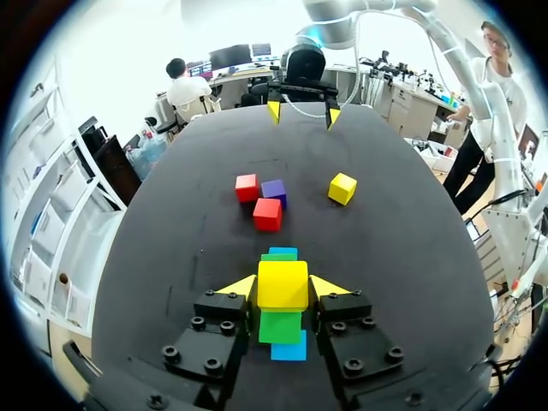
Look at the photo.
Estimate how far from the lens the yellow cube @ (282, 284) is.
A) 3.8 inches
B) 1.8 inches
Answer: A) 3.8 inches
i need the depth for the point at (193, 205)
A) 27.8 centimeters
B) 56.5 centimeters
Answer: A) 27.8 centimeters
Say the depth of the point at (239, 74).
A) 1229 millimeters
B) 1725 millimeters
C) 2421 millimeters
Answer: B) 1725 millimeters
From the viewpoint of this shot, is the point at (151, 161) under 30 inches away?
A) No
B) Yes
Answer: A) No
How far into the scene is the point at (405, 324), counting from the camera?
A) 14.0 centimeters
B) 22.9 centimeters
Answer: A) 14.0 centimeters
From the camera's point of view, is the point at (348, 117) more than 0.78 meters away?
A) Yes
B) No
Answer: B) No
